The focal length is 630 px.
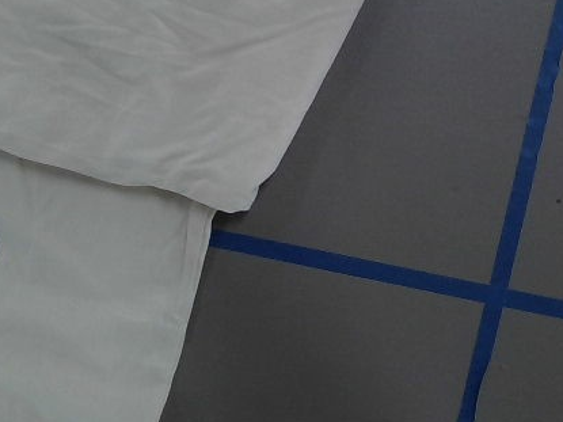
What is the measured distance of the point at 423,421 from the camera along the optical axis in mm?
343

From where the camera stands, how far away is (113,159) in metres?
0.326

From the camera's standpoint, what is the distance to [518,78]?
32.8 centimetres

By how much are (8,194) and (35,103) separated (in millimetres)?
49

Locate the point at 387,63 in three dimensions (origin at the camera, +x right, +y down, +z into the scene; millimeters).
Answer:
(56, -78, 329)

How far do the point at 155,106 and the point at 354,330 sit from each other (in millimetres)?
159

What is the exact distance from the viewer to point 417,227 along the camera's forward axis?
1.099 ft

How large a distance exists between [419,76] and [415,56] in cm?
1.1

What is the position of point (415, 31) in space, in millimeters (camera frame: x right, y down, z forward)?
(71, -95, 327)

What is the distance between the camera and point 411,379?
0.341 m

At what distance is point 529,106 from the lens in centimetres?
32.9

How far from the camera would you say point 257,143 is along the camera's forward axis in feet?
1.052

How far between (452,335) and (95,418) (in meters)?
0.195

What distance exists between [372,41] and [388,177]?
7.2cm

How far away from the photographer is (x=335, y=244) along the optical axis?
336mm

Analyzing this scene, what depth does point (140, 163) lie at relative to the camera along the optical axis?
0.324 metres

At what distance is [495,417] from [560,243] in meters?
0.101

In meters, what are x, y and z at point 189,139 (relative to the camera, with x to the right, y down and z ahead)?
(-0.047, -0.037, 0.323)
